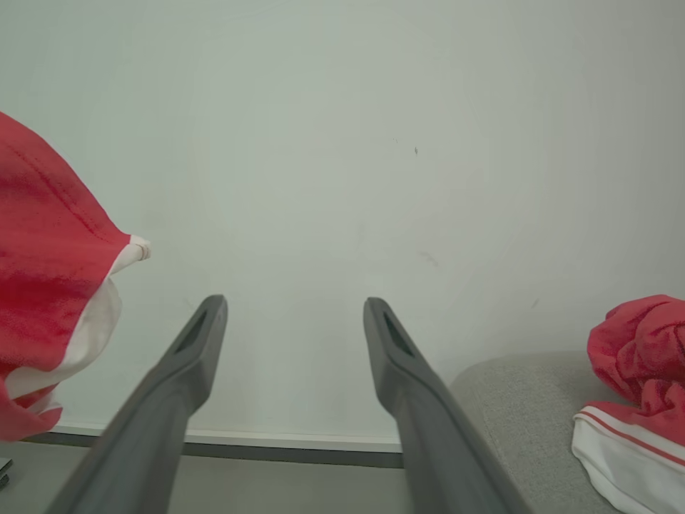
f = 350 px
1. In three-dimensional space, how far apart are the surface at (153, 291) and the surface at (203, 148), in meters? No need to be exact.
0.28 meters
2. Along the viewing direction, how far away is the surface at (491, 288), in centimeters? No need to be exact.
57 centimeters
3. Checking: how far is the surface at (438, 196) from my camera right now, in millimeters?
534 millimeters
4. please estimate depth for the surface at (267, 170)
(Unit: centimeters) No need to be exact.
53 centimeters
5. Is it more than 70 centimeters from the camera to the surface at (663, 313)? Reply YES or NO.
NO
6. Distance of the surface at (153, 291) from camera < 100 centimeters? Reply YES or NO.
YES
